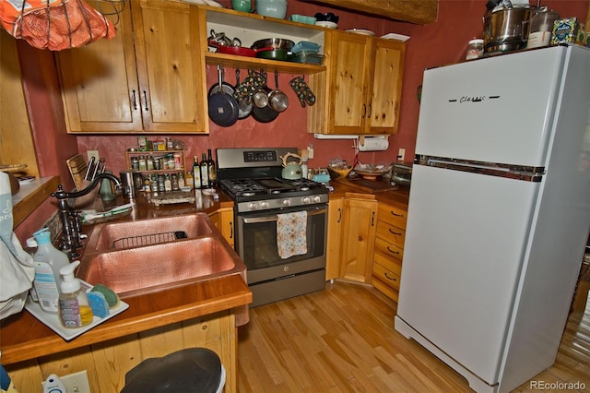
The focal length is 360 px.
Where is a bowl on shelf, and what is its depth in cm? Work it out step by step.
Pixel: (371, 171)
Endpoints: (354, 171), (390, 170)
Size in pixels = sqrt((390 - 354)^2 + (171 - 170)^2) = 36 px
True size: about 29.6 cm
Depth = focal length * true size / size in pixels = 360 * 29.6 / 36 = 296.0 cm
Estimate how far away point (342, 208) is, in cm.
257.9
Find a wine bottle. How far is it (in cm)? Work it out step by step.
Pixel: (211, 169)
Endpoints: (208, 148), (214, 185)
Size in pixels = sqrt((214 - 208)^2 + (185 - 148)^2) = 37 px
True size: about 26.5 cm
Depth = focal length * true size / size in pixels = 360 * 26.5 / 37 = 257.8 cm
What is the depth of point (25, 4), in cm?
106.7
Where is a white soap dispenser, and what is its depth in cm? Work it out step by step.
Pixel: (47, 270)
Endpoints: (44, 228), (50, 313)
Size in pixels = sqrt((50 - 44)^2 + (313 - 228)^2) = 85 px
True size: about 26.1 cm
Depth = focal length * true size / size in pixels = 360 * 26.1 / 85 = 110.5 cm
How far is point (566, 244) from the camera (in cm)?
169.0
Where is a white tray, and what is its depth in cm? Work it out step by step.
Pixel: (57, 324)
Endpoints: (27, 310), (128, 307)
Size in pixels = sqrt((128 - 27)^2 + (310 - 307)^2) = 101 px
True size: about 30.7 cm
Depth = focal length * true size / size in pixels = 360 * 30.7 / 101 = 109.4 cm
